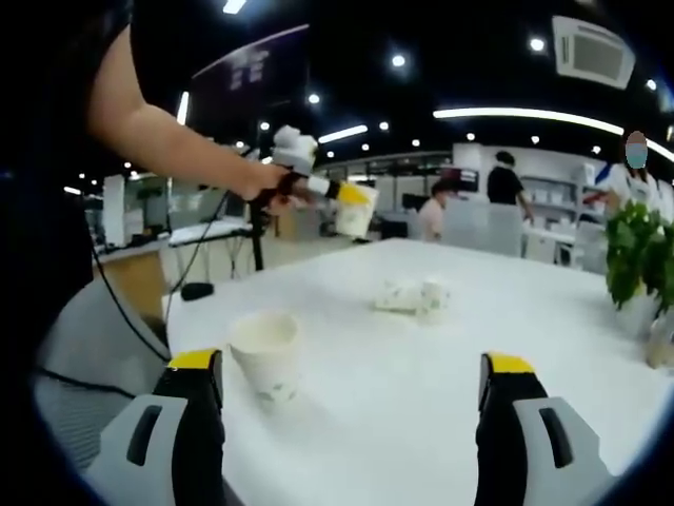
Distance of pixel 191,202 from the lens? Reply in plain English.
Its depth is about 440.3 centimetres.
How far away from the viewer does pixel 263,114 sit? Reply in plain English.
It's about 57.2 centimetres away.
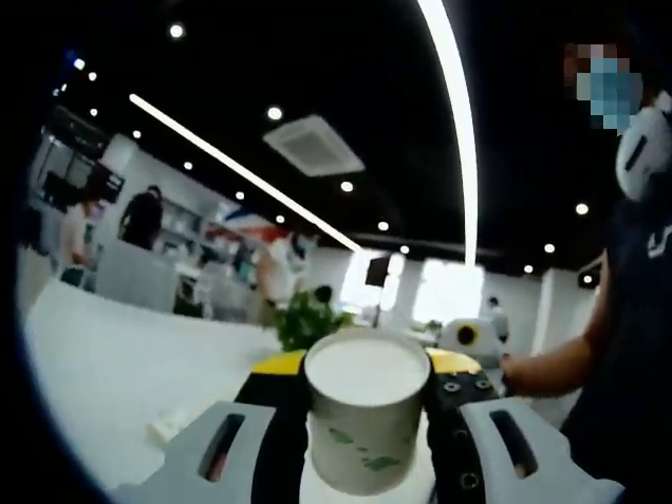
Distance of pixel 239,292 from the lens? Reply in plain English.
Its depth is about 270.8 centimetres.
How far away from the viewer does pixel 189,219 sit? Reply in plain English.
It's about 426.6 centimetres away.
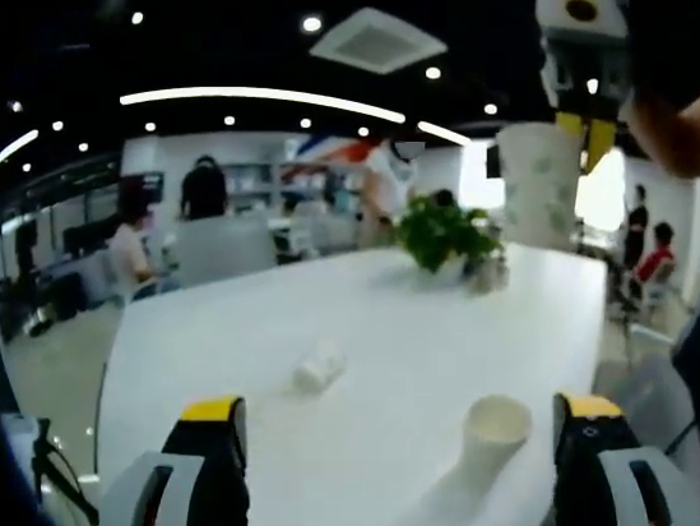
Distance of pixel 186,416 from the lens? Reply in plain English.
Its depth is about 7.7 centimetres.
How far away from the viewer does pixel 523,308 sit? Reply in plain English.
It's about 69.1 centimetres away.
